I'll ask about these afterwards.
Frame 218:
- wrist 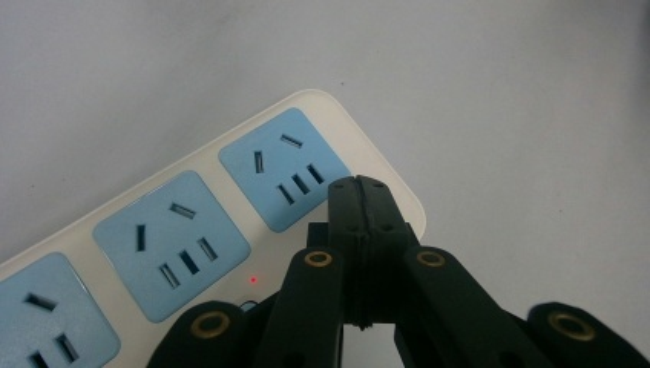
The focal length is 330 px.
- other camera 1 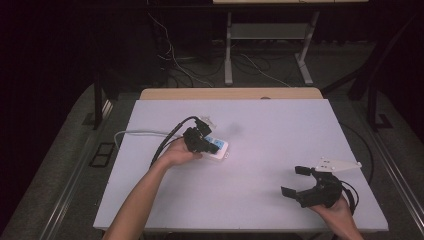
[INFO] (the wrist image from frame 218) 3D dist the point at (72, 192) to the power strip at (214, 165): 6.4 cm
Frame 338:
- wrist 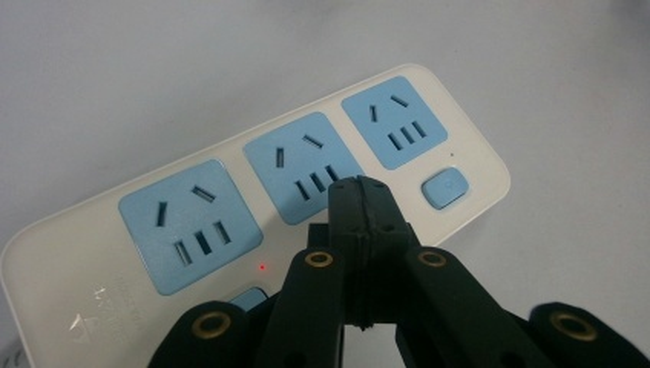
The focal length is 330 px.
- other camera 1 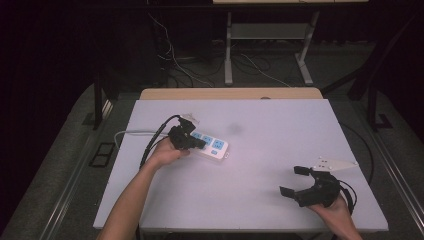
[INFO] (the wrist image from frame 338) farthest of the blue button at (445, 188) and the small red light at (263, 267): The blue button
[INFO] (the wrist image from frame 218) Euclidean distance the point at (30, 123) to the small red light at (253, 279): 11.5 cm
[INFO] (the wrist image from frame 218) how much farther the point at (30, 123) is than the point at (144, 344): 4.2 cm
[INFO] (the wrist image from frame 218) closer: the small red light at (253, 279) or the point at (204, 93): The small red light at (253, 279)
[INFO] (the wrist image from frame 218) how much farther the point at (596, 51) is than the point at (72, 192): 8.0 cm
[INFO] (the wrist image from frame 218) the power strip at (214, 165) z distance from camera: 10.9 cm
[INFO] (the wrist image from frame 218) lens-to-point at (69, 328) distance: 8.8 cm
